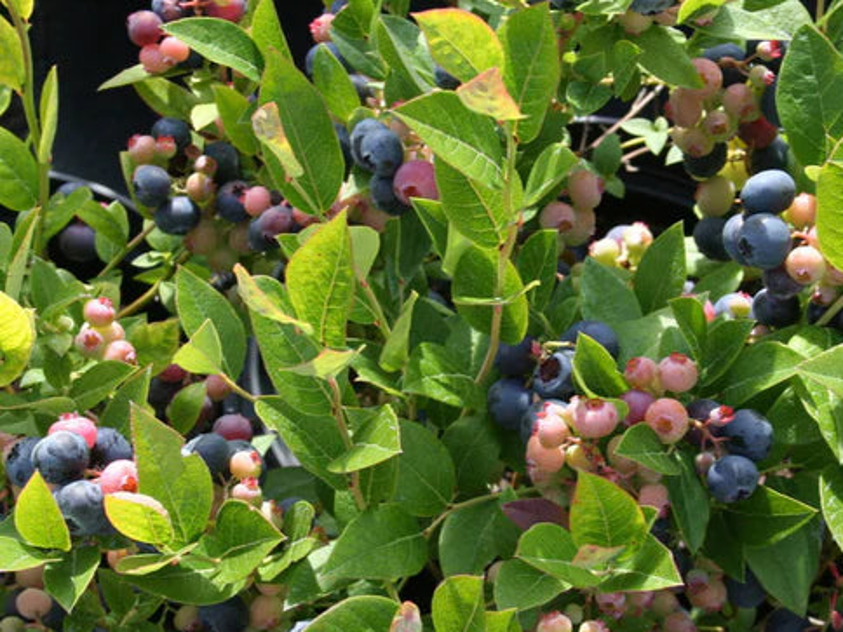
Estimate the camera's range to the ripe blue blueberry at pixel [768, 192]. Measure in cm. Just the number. 50.4
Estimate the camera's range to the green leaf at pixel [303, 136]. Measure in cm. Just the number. 48.9
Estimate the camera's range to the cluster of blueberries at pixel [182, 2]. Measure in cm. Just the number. 58.0
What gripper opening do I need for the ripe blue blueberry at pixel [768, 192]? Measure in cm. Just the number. 1.5
